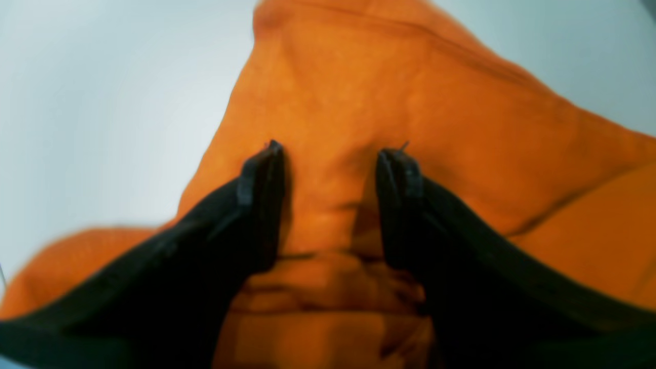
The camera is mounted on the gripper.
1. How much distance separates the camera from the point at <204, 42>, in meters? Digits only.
0.150
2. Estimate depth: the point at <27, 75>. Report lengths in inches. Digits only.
5.6
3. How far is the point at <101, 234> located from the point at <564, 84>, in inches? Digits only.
9.6
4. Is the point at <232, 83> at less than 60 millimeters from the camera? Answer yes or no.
No.
